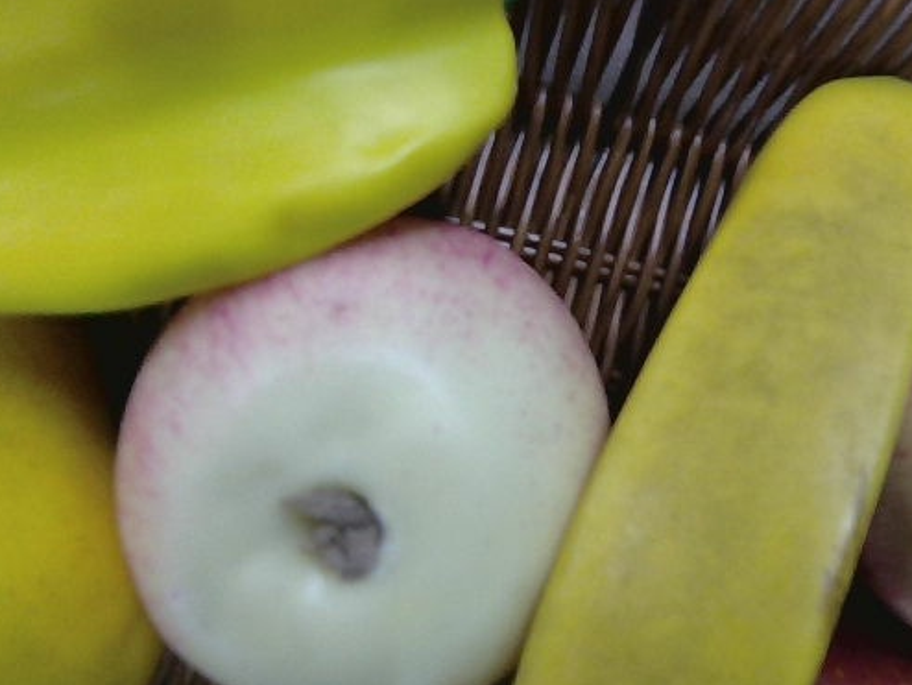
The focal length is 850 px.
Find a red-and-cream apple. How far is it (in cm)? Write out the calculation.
Position in the image: (362, 436)
Opposite edges: (136, 375), (557, 546)
Span in pixels = √((557 − 136)² + (546 − 375)²) = 454 px
True span ≈ 6.3 cm
Distance = focal length × true span ÷ span in pixels = 850 × 6.3 ÷ 454 = 11.8 cm
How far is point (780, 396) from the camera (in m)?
0.116
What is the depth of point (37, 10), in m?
0.099
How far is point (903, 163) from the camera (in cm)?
13.2
